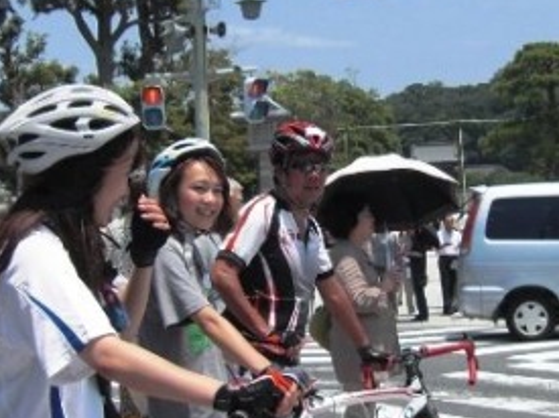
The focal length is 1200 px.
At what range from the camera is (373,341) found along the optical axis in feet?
17.9

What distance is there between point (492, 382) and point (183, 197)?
7.54 m

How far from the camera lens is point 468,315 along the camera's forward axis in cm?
1481

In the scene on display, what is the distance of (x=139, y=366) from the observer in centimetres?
259

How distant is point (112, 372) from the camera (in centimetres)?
257

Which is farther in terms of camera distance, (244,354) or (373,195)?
(373,195)

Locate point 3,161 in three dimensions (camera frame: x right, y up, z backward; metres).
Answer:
(-0.71, 0.12, -3.13)

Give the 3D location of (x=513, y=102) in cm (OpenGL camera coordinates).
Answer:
(1337, 610, -6837)

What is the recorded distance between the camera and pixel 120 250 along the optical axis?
167 inches

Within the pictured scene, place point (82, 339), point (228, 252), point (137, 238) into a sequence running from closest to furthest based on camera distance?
1. point (82, 339)
2. point (137, 238)
3. point (228, 252)

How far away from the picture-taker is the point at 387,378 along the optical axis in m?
5.19

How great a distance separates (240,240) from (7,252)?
1909 mm

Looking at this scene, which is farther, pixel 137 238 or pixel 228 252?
pixel 228 252

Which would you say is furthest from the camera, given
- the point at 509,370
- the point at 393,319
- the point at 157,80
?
the point at 157,80

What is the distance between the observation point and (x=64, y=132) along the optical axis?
2886mm

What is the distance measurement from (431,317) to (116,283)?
15.2 m

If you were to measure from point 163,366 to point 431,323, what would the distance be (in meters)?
15.2

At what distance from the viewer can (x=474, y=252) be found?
574 inches

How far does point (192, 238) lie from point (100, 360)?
2.01 meters

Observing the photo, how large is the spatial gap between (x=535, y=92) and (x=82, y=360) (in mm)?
65867

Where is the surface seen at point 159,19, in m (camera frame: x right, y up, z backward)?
(-3.40, 5.40, -34.17)

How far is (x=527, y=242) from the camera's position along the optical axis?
14473 mm

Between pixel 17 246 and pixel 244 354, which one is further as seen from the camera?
pixel 244 354
